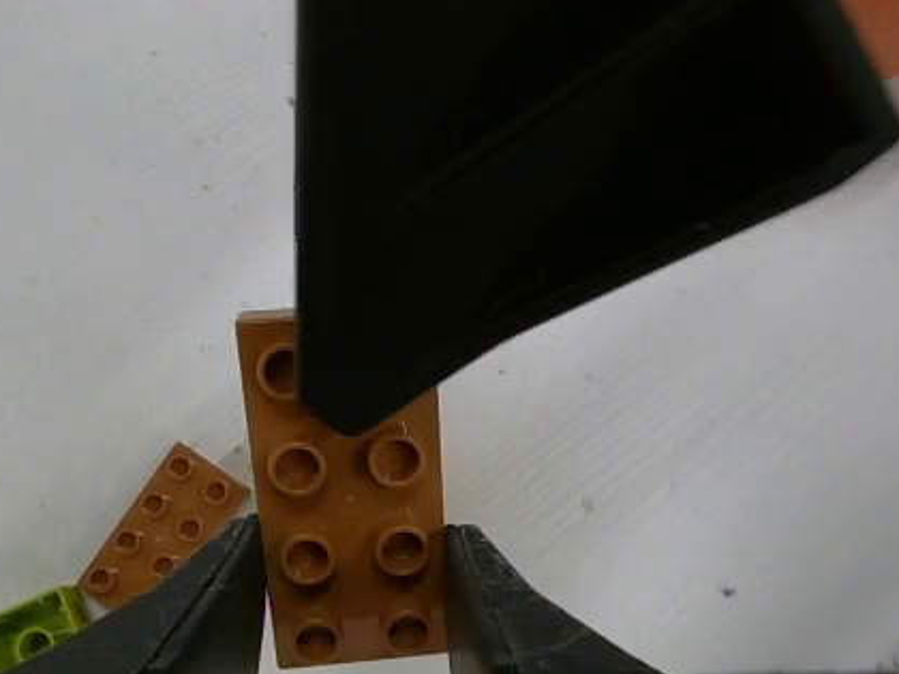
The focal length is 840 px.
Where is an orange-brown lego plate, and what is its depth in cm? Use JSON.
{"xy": [347, 493], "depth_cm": 13.9}
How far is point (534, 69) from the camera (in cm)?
9.0
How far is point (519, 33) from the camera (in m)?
0.09
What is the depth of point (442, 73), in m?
0.09
